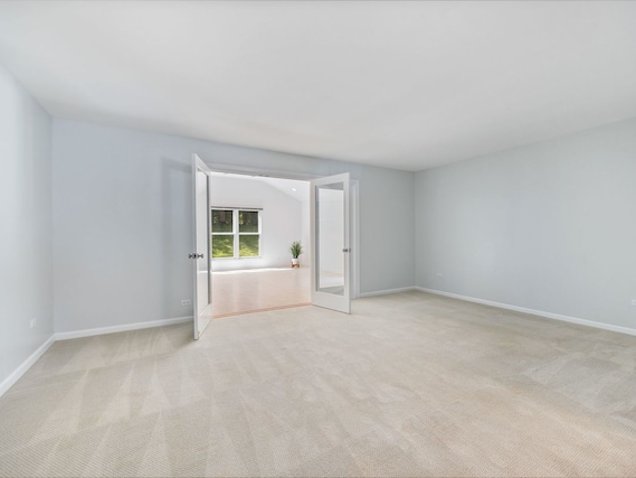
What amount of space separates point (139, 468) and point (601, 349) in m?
4.14

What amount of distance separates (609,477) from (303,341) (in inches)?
100

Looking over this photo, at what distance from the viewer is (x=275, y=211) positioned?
36.3ft

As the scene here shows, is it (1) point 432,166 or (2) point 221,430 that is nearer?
(2) point 221,430

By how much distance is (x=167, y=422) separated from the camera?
1964mm

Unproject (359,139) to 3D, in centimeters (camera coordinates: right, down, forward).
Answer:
(60, -142, 422)

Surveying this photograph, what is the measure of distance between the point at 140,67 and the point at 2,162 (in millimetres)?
1341

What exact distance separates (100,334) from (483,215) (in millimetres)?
5896

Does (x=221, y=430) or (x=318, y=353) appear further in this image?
(x=318, y=353)

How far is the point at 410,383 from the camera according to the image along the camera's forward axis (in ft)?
7.82

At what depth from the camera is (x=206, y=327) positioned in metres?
3.95

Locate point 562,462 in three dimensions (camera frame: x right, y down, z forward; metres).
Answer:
(1.30, 1.18, 1.51)

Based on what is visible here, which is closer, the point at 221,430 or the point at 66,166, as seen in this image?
the point at 221,430

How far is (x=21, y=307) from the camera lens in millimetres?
2798

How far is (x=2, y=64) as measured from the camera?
2473 mm

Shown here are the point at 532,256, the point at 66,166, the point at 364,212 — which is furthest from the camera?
the point at 364,212

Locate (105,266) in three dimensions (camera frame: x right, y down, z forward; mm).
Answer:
(-2624, 347, 3826)

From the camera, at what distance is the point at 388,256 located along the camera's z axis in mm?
6020

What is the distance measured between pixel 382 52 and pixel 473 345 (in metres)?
2.99

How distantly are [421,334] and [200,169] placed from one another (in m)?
3.43

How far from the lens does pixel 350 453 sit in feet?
5.37

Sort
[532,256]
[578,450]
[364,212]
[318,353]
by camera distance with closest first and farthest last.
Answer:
[578,450] → [318,353] → [532,256] → [364,212]

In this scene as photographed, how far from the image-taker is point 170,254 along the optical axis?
13.7ft
